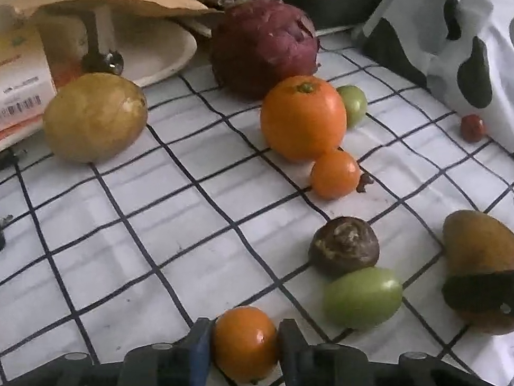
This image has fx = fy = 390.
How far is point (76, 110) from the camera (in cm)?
19.4
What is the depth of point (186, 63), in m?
0.275
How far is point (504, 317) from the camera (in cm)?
15.5
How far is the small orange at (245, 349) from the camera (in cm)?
14.7
